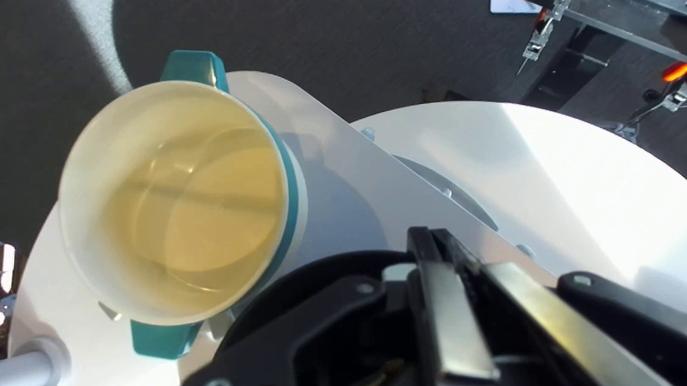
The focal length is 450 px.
the spot at (202, 157) depth (from camera): 29.0 cm
the spot at (347, 179) depth from viewpoint: 30.2 cm
estimated depth of the spot at (174, 235): 28.8 cm
